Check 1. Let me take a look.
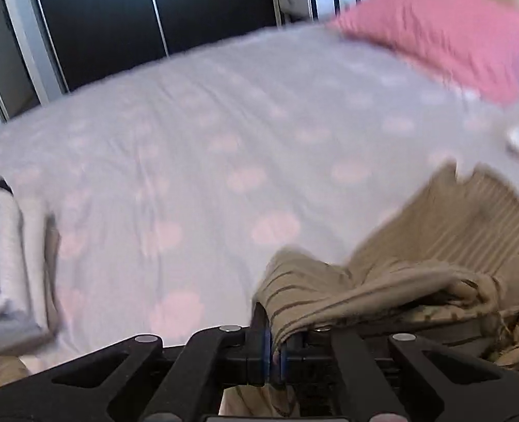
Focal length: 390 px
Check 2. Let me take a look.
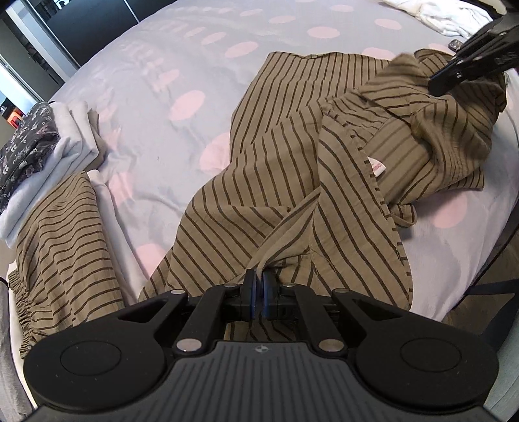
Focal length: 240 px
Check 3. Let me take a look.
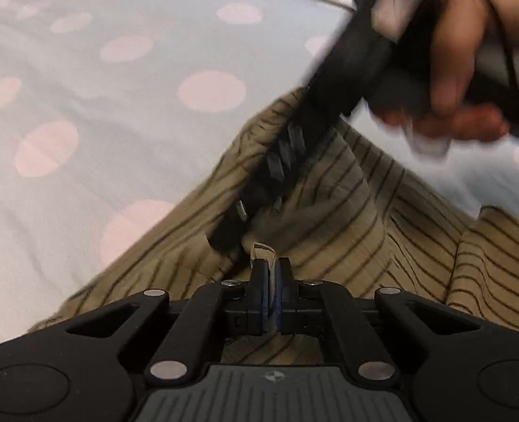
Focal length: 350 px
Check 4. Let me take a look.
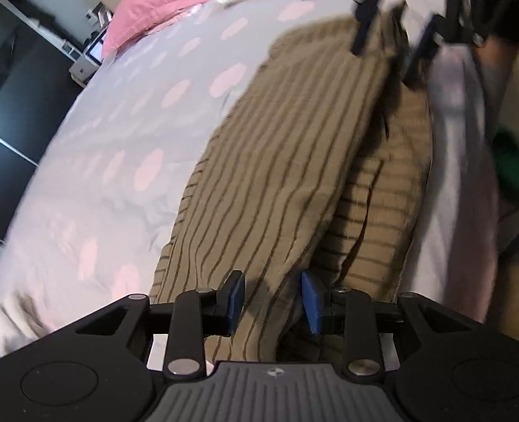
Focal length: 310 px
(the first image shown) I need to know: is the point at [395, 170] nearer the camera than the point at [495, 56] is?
Yes
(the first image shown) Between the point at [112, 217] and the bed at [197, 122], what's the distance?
My estimate is 29.8 centimetres.
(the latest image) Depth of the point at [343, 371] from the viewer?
Somewhere near 5.6 centimetres.
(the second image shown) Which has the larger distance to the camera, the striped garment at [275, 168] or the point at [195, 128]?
Farther: the point at [195, 128]
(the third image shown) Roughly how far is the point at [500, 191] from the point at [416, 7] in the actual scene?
Around 24.9 centimetres.
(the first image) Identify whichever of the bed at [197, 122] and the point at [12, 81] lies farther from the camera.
The point at [12, 81], I'd say.
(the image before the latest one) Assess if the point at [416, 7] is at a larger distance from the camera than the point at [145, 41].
No
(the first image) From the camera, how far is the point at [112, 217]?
56.8 centimetres or so.
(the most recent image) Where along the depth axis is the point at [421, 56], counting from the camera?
14.9 centimetres from the camera.
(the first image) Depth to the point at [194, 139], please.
That's 71.3 centimetres.
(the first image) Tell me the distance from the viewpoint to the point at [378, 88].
It's roughly 78.1 centimetres from the lens.
